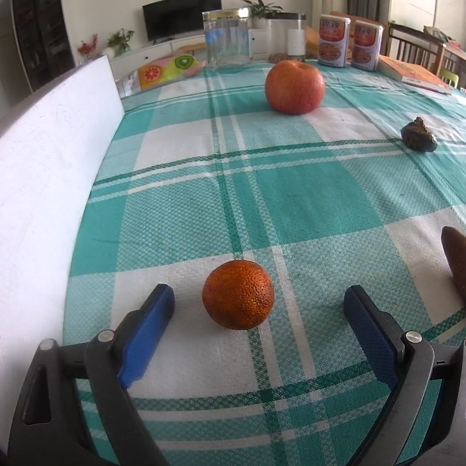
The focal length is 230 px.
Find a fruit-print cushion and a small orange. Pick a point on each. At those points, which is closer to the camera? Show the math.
Fruit-print cushion: at (169, 69), depth ≈ 32.4 cm
Small orange: at (237, 295), depth ≈ 9.1 cm
Compare the depths: 9.1 < 32.4
Closer to the camera: small orange
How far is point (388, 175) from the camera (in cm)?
17.2
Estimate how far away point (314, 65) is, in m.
0.394
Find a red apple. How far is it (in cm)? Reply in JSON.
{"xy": [294, 86], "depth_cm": 20.7}
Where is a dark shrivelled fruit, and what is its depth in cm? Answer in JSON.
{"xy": [419, 134], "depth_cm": 18.0}
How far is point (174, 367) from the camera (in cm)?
9.4
